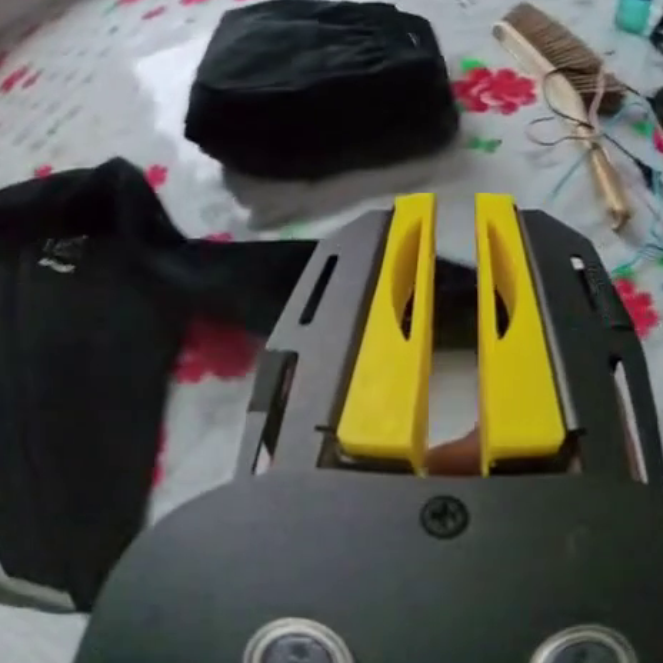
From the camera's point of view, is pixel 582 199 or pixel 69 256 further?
pixel 69 256

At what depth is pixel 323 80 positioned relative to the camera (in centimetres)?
48.2

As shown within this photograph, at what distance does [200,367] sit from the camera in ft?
1.774

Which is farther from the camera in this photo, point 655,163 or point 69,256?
point 69,256

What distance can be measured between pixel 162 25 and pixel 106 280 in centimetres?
88.6

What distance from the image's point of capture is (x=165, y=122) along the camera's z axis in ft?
2.458

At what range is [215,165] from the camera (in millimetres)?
668

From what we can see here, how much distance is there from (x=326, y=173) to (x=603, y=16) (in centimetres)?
84.2

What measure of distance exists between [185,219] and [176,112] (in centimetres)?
30.7

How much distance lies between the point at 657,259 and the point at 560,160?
223mm

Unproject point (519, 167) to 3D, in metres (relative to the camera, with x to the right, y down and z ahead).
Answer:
(0.287, -0.243, 0.535)

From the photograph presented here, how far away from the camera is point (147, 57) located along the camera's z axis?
0.883 meters

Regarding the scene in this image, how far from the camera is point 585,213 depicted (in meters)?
0.486

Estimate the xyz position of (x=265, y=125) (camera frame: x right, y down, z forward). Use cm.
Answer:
(-10.5, -28.1, 52.1)

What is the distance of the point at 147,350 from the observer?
56.4 cm

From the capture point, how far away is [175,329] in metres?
0.565

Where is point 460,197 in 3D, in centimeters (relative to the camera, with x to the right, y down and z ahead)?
(18.6, -19.0, 54.0)

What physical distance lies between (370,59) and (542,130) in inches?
12.61

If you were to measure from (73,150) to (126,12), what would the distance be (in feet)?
2.444

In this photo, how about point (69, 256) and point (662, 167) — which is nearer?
point (662, 167)

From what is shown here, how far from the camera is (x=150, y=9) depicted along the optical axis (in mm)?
1025
